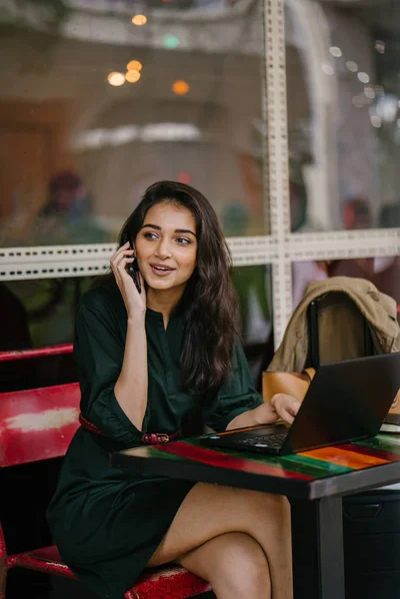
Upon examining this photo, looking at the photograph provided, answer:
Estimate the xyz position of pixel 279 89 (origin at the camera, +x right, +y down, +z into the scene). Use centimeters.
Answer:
(34, -91, 416)

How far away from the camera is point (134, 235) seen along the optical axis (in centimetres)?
282

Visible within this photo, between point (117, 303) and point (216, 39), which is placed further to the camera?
point (216, 39)

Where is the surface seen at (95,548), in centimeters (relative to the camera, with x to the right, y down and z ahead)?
(-27, 64, 247)

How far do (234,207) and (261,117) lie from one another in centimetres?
41

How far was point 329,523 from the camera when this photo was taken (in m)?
2.03

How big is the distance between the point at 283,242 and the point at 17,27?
148 centimetres

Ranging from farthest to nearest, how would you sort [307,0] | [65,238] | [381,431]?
[307,0] → [65,238] → [381,431]

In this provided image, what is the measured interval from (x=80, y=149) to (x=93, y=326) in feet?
3.71

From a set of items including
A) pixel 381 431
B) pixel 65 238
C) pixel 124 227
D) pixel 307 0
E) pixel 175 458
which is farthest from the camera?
pixel 307 0

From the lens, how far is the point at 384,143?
450 cm

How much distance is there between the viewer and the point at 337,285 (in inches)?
142

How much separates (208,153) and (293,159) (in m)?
0.46

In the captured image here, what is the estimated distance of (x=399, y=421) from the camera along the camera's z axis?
2520 millimetres

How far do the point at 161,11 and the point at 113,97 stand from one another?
0.42 metres

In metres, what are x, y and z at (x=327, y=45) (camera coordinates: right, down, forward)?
(0.58, -1.15, 4.33)

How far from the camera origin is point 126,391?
2.53 m

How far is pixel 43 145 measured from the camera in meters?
3.46

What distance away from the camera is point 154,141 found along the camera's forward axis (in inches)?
150

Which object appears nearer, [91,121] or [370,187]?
[91,121]

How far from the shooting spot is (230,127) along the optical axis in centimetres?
402

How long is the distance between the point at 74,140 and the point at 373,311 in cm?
128

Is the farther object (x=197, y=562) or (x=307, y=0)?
(x=307, y=0)
